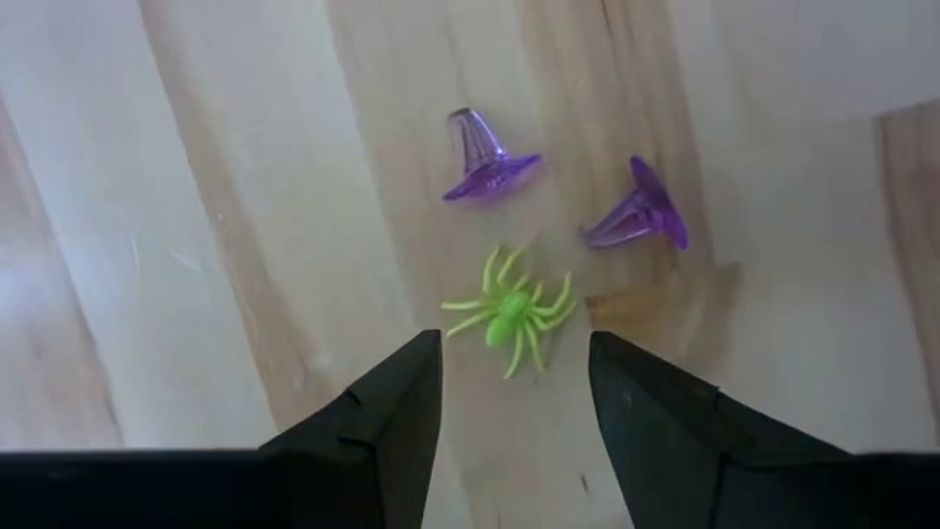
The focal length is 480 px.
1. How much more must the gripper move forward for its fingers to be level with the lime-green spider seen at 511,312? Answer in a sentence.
Along the gripper's pointing direction, the lime-green spider seen at 511,312 lies ahead of the fingertips by 1.4 cm.
